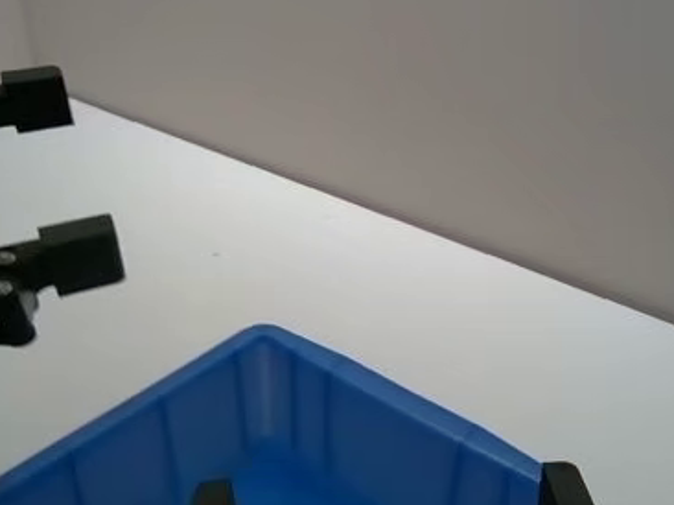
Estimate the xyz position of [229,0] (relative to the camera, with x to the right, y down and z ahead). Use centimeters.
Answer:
(-9.3, -21.7, 65.0)

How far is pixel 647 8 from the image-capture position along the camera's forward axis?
1.431 feet

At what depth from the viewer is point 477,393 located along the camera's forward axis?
0.43 meters

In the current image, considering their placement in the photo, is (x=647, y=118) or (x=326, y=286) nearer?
(x=647, y=118)

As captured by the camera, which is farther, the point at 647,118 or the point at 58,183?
the point at 58,183

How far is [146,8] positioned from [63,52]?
183 millimetres

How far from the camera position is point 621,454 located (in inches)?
15.20

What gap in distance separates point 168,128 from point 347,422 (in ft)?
1.71

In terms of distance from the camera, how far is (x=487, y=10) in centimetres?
50.2

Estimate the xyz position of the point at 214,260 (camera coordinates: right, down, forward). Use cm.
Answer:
(-9.3, 0.7, 55.7)

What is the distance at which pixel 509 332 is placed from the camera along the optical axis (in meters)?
0.48

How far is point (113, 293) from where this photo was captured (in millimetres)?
521

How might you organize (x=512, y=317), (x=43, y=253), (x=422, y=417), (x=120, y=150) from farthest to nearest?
(x=120, y=150) > (x=512, y=317) > (x=422, y=417) > (x=43, y=253)

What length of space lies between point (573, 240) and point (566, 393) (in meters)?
0.14

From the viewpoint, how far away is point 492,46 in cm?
51.0

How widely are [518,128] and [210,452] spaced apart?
0.32 metres

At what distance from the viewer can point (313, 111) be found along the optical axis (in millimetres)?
637

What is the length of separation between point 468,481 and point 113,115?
2.127 ft

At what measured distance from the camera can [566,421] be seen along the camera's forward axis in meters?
0.41

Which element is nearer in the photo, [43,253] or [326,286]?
[43,253]

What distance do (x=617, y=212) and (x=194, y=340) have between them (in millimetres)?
299

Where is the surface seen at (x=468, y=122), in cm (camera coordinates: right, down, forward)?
(9.8, -9.6, 54.4)

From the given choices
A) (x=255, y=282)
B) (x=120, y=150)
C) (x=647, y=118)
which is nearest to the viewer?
(x=647, y=118)
